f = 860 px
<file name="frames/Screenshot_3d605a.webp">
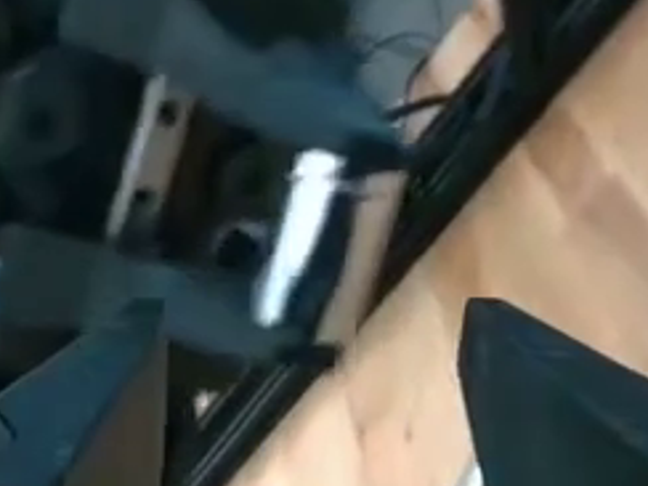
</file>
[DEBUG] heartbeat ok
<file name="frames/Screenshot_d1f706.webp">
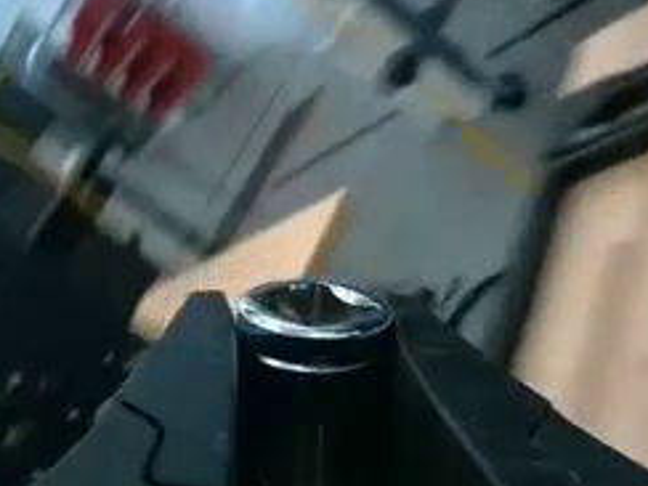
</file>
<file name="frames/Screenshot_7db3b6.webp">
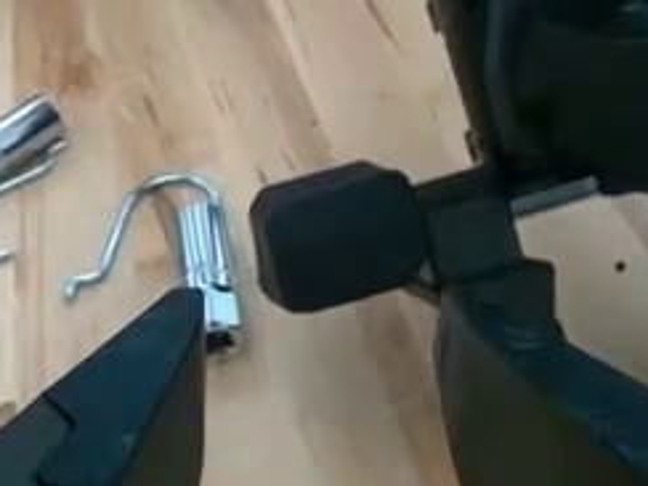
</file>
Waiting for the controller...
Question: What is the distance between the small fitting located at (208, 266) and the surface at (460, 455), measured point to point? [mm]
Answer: Around 203 millimeters

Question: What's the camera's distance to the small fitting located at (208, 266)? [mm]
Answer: Around 295 millimeters

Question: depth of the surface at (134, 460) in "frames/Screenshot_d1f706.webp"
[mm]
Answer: Around 64 millimeters

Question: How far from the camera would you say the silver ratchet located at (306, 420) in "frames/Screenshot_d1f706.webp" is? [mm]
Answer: Around 86 millimeters

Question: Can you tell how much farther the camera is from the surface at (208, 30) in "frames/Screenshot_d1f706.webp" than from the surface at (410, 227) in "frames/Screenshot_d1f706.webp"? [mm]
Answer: Around 990 millimeters

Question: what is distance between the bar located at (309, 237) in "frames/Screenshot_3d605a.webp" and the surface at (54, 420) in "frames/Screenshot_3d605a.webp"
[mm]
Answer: Around 58 millimeters

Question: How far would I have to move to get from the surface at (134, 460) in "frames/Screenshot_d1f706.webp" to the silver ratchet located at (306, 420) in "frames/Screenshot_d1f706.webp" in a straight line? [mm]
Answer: Around 26 millimeters

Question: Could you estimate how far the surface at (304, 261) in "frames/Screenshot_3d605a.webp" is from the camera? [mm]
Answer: Around 122 millimeters

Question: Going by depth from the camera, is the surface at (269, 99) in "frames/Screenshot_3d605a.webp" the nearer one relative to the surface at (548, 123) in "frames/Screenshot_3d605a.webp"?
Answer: Yes

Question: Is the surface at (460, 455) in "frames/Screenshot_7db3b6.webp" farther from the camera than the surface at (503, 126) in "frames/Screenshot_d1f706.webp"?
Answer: No

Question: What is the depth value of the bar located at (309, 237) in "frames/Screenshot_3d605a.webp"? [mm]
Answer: Around 121 millimeters

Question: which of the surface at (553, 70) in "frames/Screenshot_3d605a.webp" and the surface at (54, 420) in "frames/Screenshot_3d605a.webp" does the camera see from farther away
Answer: The surface at (553, 70) in "frames/Screenshot_3d605a.webp"

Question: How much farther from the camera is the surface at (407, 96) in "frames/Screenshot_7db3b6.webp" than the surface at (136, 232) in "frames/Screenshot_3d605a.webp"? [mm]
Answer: 187 millimeters

